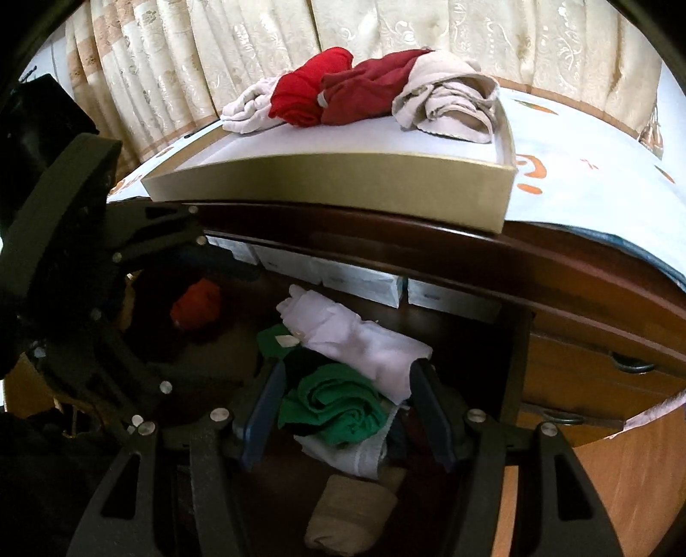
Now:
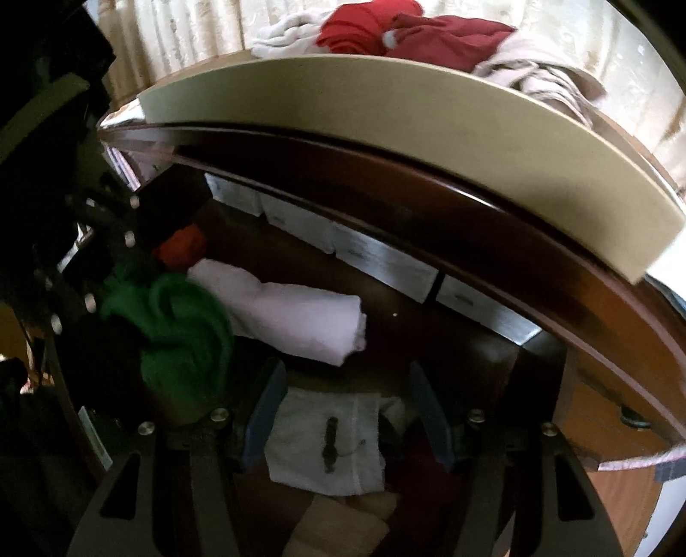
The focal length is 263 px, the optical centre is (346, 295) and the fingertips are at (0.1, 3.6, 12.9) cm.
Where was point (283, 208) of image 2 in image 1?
[273, 254]
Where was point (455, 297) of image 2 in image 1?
[424, 296]
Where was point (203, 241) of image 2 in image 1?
[217, 289]
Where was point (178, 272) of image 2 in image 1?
[197, 317]
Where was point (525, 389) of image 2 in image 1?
[494, 357]
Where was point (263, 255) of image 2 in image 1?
[271, 294]
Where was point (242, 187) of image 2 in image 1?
[237, 242]
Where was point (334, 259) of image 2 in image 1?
[323, 287]
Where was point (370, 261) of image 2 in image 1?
[349, 282]
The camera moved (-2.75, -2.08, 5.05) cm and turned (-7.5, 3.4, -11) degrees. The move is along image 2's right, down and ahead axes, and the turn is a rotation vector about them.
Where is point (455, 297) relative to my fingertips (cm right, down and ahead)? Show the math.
Same point in image 1: (424, 296)
Lens distortion: too large to triangulate
Estimated depth ~ 19.3 cm
Right of the camera ~ 8.6 cm
Down from the camera ~ 0.1 cm
From the fingertips = (right, down, depth) - fingertips = (8.6, 0.1, 19.3) - (0.1, 3.6, 12.9) = (8.5, -3.5, 6.4) cm
Would closing now pinch that exact spot? no
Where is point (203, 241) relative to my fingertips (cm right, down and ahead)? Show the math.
Same point in image 1: (217, 289)
Lens distortion: too large to triangulate
Estimated depth ~ 24.3 cm
Right of the camera ~ -15.0 cm
Down from the camera ~ -5.7 cm
From the fingertips = (right, down, depth) - fingertips = (-15.0, -5.7, 24.3) - (0.1, 3.6, 12.9) = (-15.1, -9.3, 11.4) cm
Would closing now pinch that exact spot? no
